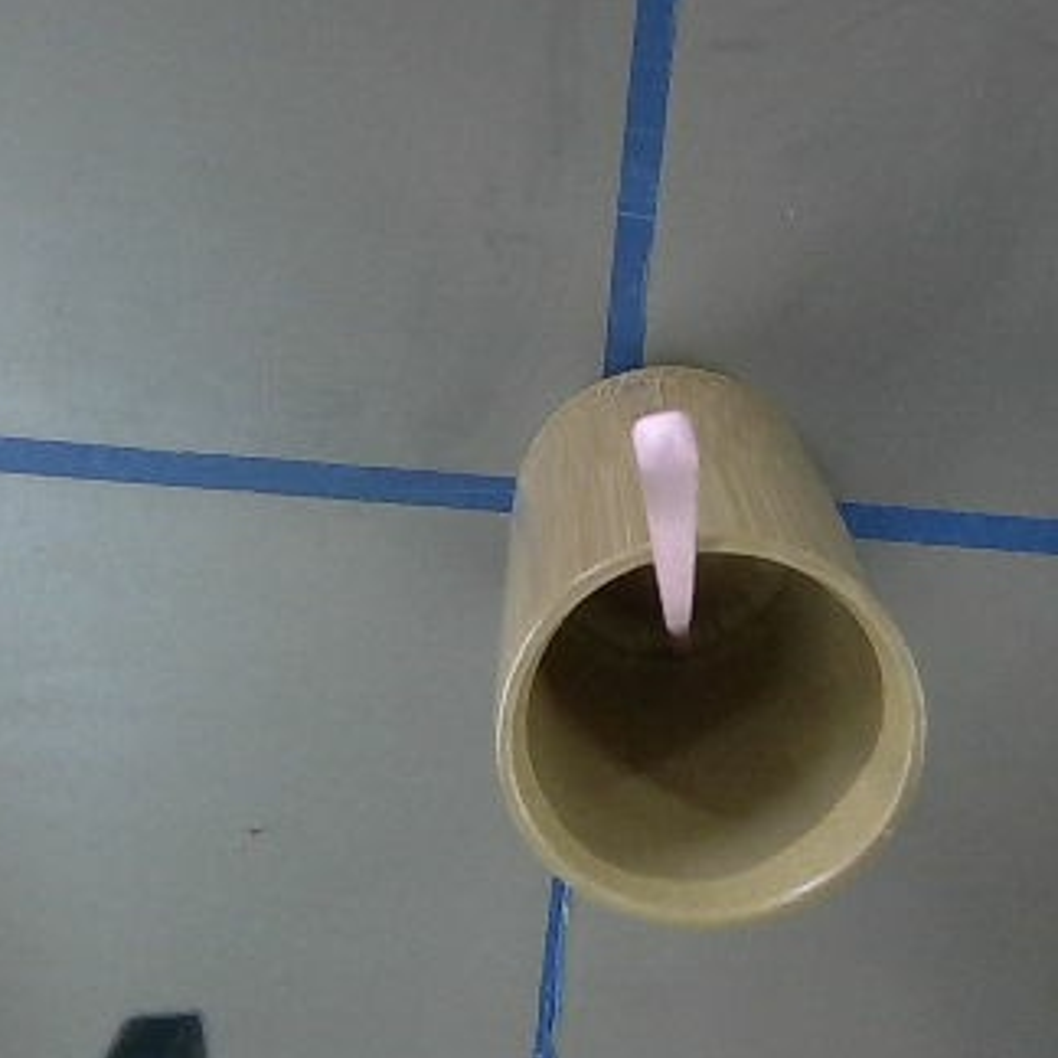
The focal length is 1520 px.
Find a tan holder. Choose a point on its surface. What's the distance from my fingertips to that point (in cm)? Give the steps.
Where the fingertips would meet: at (660, 1036), depth ≈ 16.0 cm
Tan holder: at (697, 785), depth ≈ 33.6 cm
Forward = object depth - fingertip depth = 33.6 - 16.0 = 17.6 cm
Right of the fingertips ≈ 2.1 cm
Down from the fingertips ≈ 0.8 cm
Distance = √(forward² + right² + down²) = √(17.6² + 2.1² + 0.8²) = 17.7 cm
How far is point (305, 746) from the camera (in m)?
0.429
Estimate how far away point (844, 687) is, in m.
0.321
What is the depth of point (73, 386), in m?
0.396
